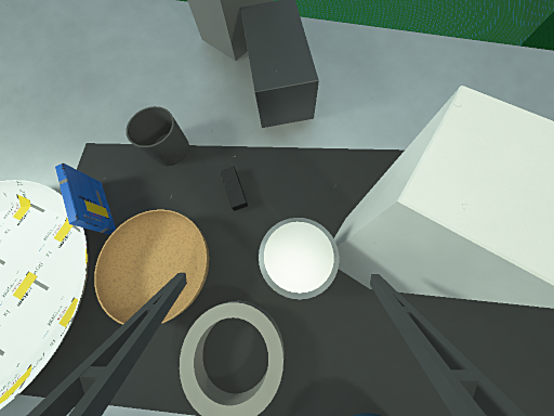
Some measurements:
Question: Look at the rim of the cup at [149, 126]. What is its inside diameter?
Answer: About 6 cm.

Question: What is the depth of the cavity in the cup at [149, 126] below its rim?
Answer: About 5 cm.

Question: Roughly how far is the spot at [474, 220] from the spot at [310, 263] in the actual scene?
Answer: About 9 cm.

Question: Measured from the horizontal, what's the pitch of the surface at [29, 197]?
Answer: About 43 degrees.

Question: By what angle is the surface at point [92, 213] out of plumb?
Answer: About 0 degrees.

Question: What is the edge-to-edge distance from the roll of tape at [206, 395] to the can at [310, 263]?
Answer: About 3 cm.

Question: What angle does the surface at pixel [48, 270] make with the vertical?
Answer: About 90 degrees.

